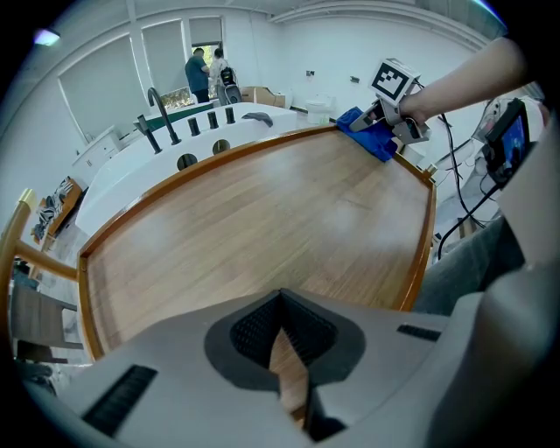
(1) From the camera, how far is point (345, 291) in mm?
Solution: 110
(2) From the camera, how far is point (386, 175) in mm?
Solution: 212
(3) Is point (180, 157) more than 300 millimetres from where the picture was taken? Reply YES or NO.
Solution: YES.
(4) Estimate how far from the lens point (309, 131) is. I need it in mm.
Solution: 246
(5) how far away is point (157, 254) from the camera in this shot
I need it in mm.
Solution: 112
(6) What's the z-distance of point (240, 191) from the camera in mm?
Solution: 161
